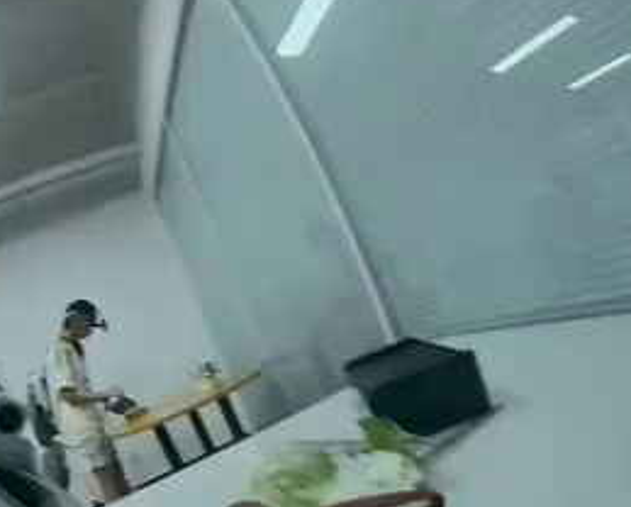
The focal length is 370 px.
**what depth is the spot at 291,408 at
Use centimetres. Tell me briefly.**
Estimated at 198 centimetres.

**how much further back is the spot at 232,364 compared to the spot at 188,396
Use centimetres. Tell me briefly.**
Estimated 96 centimetres.

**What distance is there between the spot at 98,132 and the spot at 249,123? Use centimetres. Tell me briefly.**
Looks like 226 centimetres.

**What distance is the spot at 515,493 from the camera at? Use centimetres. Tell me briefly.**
Around 24 centimetres.

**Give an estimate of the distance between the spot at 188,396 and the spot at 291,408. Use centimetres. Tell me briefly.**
My estimate is 60 centimetres.

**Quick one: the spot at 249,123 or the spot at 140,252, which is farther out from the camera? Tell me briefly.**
That's the spot at 140,252.

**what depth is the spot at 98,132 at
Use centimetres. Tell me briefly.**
300 centimetres, roughly.

